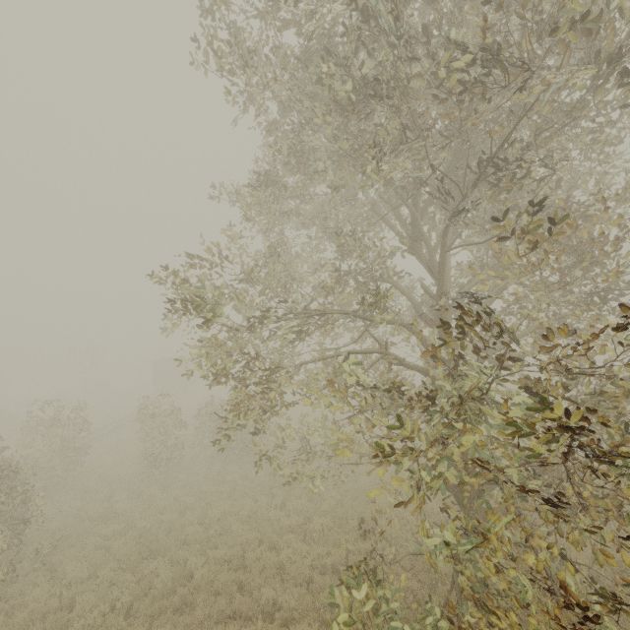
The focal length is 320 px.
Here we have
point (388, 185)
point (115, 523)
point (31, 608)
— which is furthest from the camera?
point (115, 523)

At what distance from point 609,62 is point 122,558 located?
49.8ft

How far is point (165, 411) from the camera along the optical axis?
16.2 metres

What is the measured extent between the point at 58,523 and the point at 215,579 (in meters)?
8.10

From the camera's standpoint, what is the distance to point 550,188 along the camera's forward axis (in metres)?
6.22

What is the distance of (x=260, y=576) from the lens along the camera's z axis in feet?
27.7

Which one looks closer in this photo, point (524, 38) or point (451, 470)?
point (451, 470)

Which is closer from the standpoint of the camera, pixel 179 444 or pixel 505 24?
pixel 505 24

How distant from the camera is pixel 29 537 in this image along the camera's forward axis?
38.9 feet

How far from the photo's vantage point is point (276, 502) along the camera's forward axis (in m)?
12.5

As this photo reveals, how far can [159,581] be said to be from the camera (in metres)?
8.64

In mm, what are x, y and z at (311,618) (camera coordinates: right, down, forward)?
(-78, 6899, 7156)

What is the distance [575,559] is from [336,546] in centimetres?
624

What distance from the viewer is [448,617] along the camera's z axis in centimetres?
436

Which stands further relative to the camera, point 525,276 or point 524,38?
point 525,276

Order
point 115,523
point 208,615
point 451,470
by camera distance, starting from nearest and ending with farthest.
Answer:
point 451,470 < point 208,615 < point 115,523

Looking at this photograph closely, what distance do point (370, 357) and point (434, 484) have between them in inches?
273

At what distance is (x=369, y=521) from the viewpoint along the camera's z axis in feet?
35.2

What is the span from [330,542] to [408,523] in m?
3.07

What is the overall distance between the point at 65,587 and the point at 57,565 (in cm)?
166

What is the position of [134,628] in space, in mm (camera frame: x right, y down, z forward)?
(-4319, 7496, 7531)
